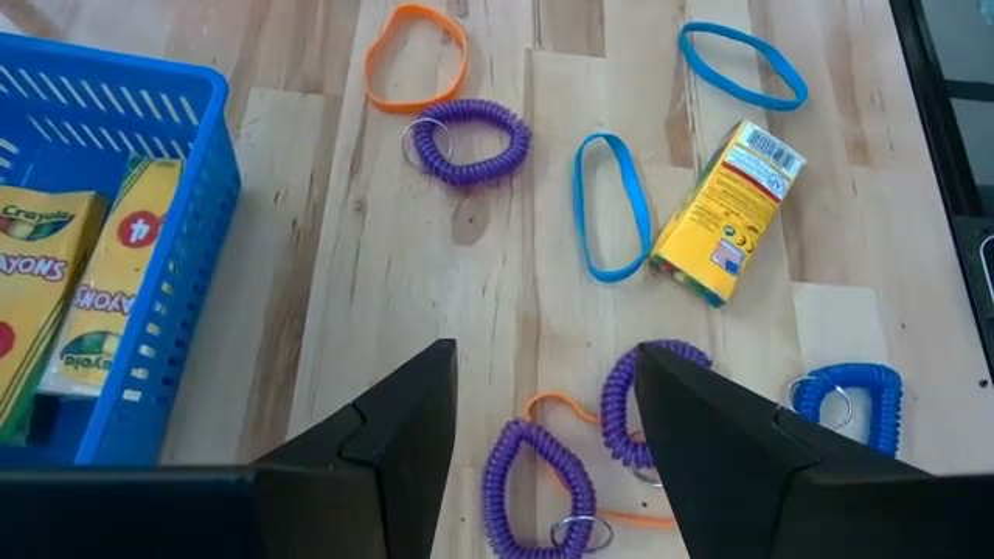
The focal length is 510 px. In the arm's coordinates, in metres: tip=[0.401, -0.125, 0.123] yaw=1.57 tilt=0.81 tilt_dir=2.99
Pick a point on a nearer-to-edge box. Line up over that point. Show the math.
Nearer-to-edge box: at (28, 295)
Where the gripper would land: (487, 441)
Gap right in the picture ≈ -0.171 m
Gap up in the picture ≈ 0.044 m
Picture right, in the arm's axes = (cos(yaw), sin(yaw)) = (cos(1.57), sin(1.57)) = (0.001, 1.000)
Picture up, in the arm's axes = (-sin(yaw), cos(yaw)) = (-1.000, 0.001)
Move = gap right × picture right + gap up × picture up = -0.171 × (0.001, 1.000) + 0.044 × (-1.000, 0.001) = (-0.044, -0.171) m
New position = tip + move = (0.401, -0.125) + (-0.044, -0.171) = (0.357, -0.296) m
Distance to move = √((-0.044)² + (-0.171)²) = 0.177 m
Lined up already (within 0.02 m)? 0.177 ≥ 0.02, so no
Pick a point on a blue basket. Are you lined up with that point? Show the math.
Blue basket: at (177, 233)
Where the gripper would land: (487, 441)
Gap right in the picture ≈ -0.108 m
Gap up in the picture ≈ 0.053 m
Picture right, in the arm's axes = (cos(yaw), sin(yaw)) = (cos(1.57), sin(1.57)) = (0.001, 1.000)
Picture up, in the arm's axes = (-sin(yaw), cos(yaw)) = (-1.000, 0.001)
Move = gap right × picture right + gap up × picture up = -0.108 × (0.001, 1.000) + 0.053 × (-1.000, 0.001) = (-0.053, -0.108) m
New position = tip + move = (0.401, -0.125) + (-0.053, -0.108) = (0.348, -0.233) m
Distance to move = √((-0.053)² + (-0.108)²) = 0.120 m
Lined up (within 0.02 m)? 0.120 ≥ 0.02, so no
